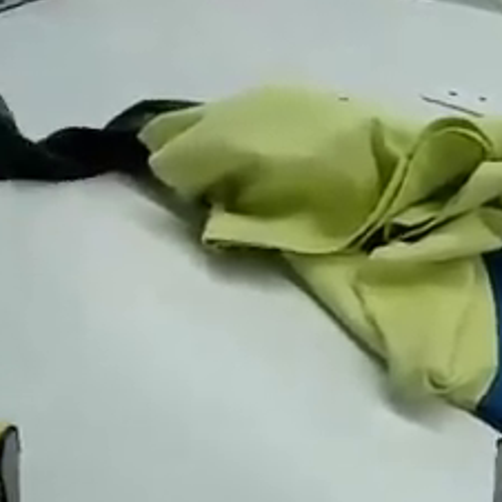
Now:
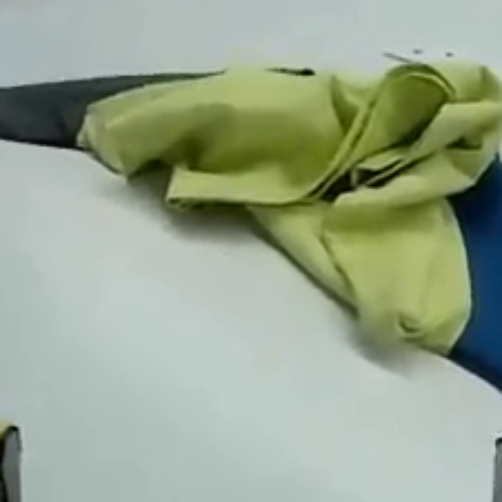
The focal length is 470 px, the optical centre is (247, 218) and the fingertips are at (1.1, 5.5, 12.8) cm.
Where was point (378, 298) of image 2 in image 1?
[409, 353]
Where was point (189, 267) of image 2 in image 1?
[222, 308]
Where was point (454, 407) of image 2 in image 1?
[477, 460]
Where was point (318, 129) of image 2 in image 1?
[356, 179]
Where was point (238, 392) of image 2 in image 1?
[268, 437]
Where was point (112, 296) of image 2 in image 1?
[144, 332]
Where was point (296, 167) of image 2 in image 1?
[332, 217]
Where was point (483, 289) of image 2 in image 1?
out of view
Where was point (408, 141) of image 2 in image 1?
[444, 196]
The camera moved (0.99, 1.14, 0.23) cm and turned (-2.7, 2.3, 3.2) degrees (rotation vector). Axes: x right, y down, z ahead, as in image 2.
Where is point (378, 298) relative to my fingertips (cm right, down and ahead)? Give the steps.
In image 1: (409, 353)
Lens distortion: too large to triangulate
Depth ≈ 19.2 cm
Right of the camera ≈ 5.6 cm
Down from the camera ≈ 3.4 cm
Offset = (right, down, depth) − fingertips = (5.6, 3.4, 19.2) − (1.1, 5.5, 12.8) = (4.5, -2.1, 6.4) cm
Would closing now pinch that exact spot? no
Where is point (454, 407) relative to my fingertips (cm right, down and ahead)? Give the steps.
In image 1: (477, 460)
Lens distortion: too large to triangulate
Depth ≈ 16.5 cm
Right of the camera ≈ 8.3 cm
Down from the camera ≈ 7.6 cm
Offset = (right, down, depth) − fingertips = (8.3, 7.6, 16.5) − (1.1, 5.5, 12.8) = (7.2, 2.1, 3.7) cm
Would closing now pinch that exact spot? no
